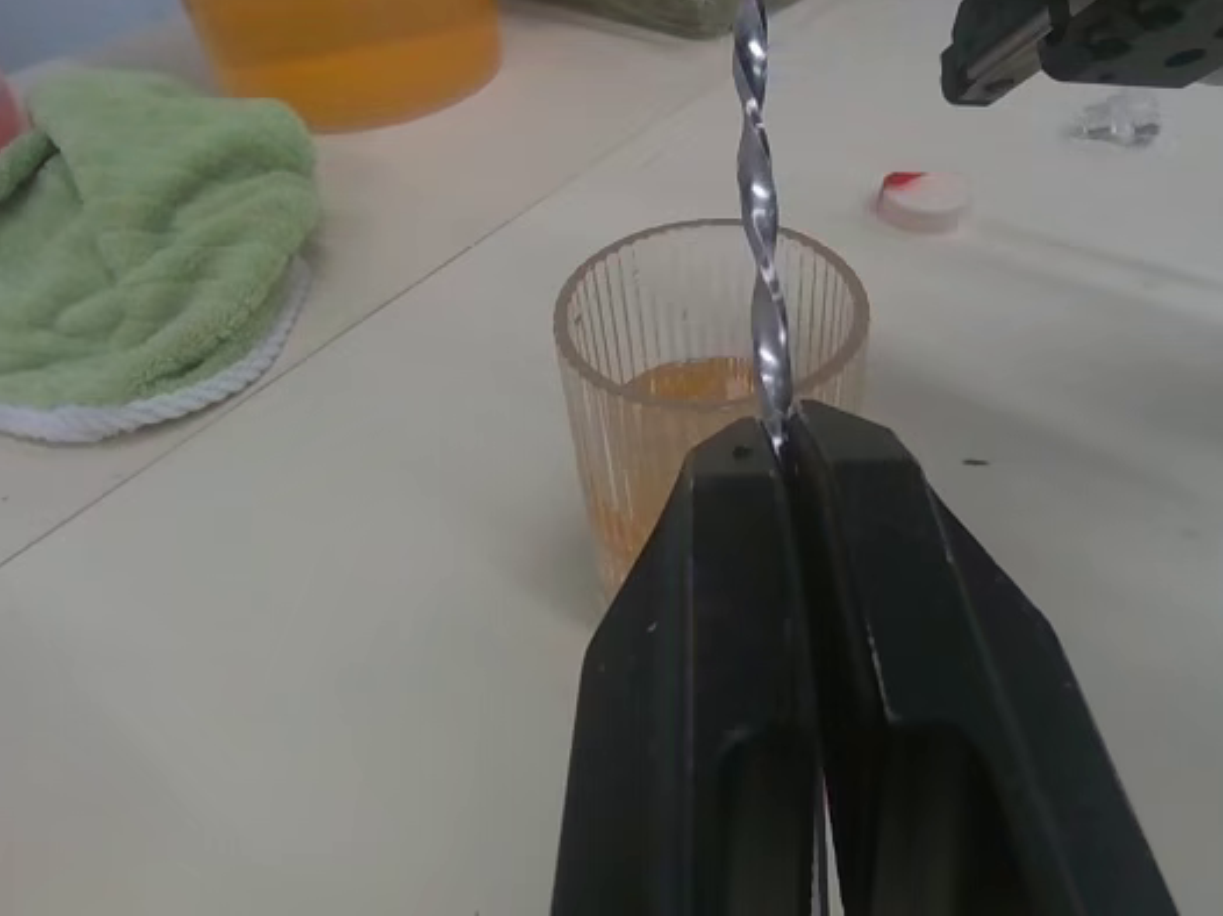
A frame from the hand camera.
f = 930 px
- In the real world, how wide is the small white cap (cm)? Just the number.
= 4
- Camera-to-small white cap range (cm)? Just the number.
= 38
